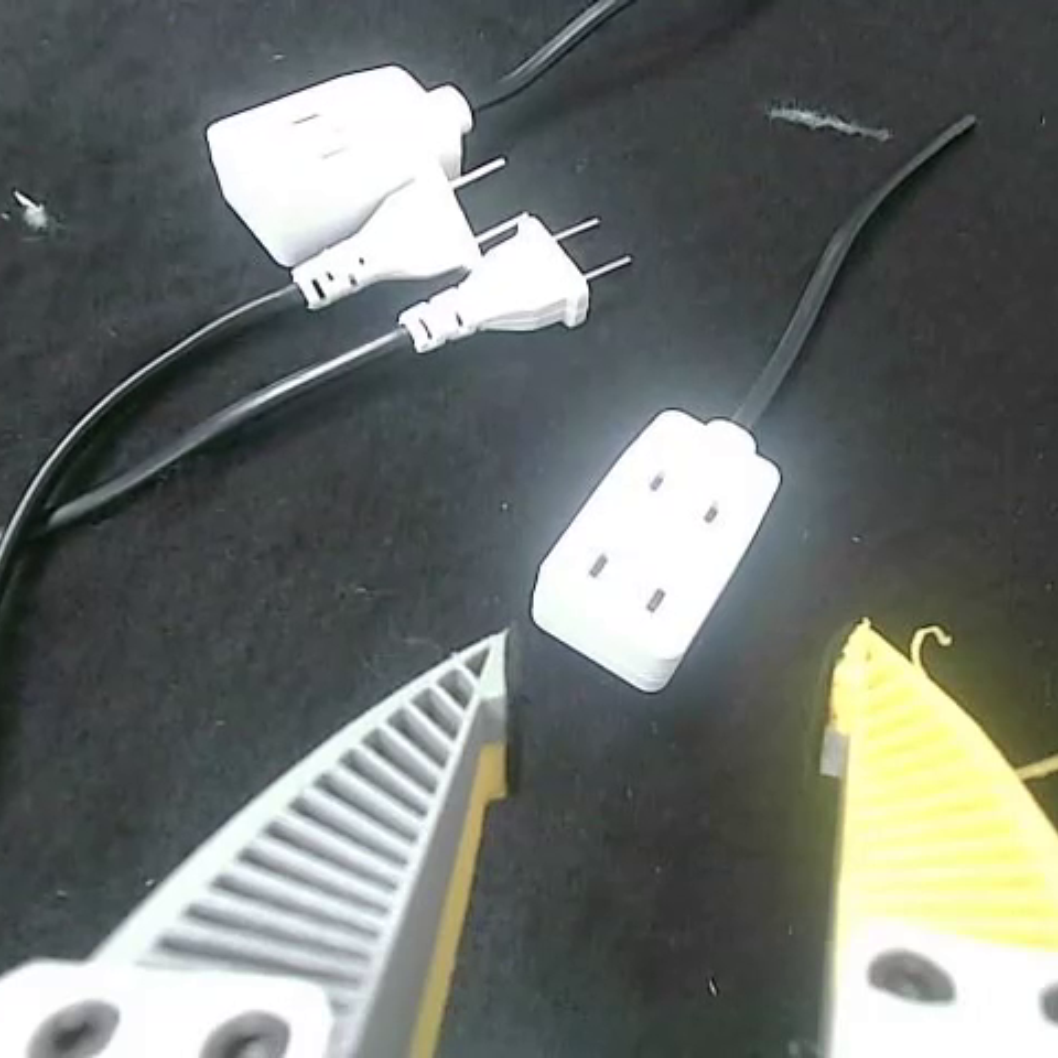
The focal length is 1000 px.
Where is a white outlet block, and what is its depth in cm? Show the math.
Position in the image: (657, 541)
Endpoints: (589, 497), (727, 580)
Size in the image = sqrt((727 - 589)^2 + (580 - 497)^2) = 161 px
Physical size ≈ 2.9 cm
Depth = focal length * physical size / size in the image = 1000 * 2.9 / 161 = 18.0 cm
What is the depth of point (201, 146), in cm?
23.7
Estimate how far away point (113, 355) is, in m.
0.208
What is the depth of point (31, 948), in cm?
15.9
